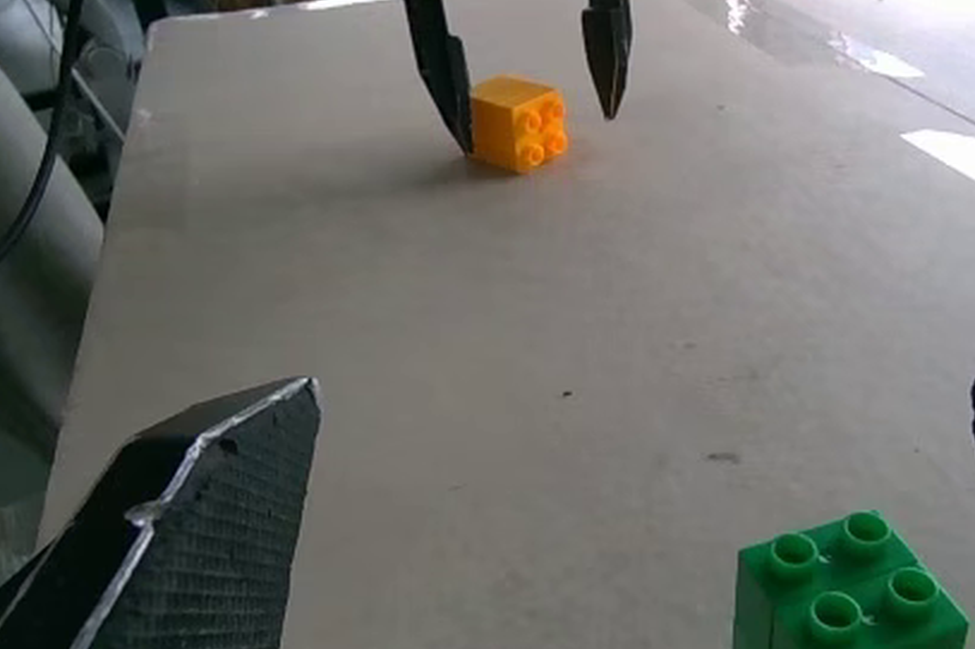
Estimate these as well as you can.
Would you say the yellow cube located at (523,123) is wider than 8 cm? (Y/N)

N

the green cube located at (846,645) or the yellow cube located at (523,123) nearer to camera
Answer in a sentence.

Checking the green cube located at (846,645) against the yellow cube located at (523,123), the one with less depth is the green cube.

